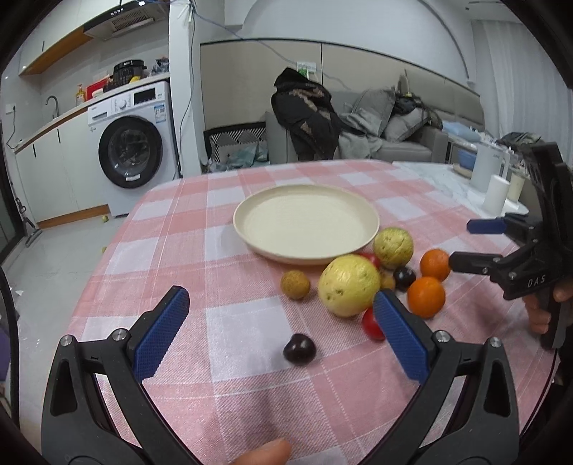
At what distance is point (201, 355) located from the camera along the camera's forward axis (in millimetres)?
150

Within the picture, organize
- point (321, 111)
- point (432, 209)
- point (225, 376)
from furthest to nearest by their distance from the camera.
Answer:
point (321, 111) > point (432, 209) > point (225, 376)

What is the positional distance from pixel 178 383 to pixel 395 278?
0.723ft

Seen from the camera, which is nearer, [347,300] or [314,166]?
[347,300]

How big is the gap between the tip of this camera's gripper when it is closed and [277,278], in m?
0.100

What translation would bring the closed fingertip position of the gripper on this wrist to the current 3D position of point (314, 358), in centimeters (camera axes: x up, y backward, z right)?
(-7.1, -1.8, 2.7)

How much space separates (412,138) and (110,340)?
199.4 centimetres

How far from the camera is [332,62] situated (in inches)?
60.66

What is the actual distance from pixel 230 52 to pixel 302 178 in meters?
1.638

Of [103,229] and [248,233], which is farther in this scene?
[103,229]

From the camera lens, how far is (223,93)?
154.4cm

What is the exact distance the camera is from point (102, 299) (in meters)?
0.185

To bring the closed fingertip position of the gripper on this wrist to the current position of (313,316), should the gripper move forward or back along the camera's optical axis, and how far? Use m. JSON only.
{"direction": "forward", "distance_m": 0.054}

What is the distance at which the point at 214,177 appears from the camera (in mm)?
507

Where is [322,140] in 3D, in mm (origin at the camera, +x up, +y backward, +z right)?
(426, -1059, 216)

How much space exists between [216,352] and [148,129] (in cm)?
131.6

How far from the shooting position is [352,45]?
4.836 ft

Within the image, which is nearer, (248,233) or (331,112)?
(248,233)

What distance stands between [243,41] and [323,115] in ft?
3.550

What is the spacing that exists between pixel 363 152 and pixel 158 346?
1347mm

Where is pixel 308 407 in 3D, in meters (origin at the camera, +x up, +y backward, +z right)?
(-0.128, -0.112, 0.019)

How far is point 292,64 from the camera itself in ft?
4.961

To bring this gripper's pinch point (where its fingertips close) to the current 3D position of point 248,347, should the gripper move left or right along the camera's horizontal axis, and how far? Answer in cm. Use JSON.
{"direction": "left", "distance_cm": 2.5}

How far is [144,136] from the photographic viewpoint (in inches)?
46.18

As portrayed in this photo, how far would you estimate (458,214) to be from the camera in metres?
0.329

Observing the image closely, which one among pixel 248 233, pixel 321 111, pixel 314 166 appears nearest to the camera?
pixel 248 233

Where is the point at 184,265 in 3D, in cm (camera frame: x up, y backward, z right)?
(-5.1, -24.5, -11.6)
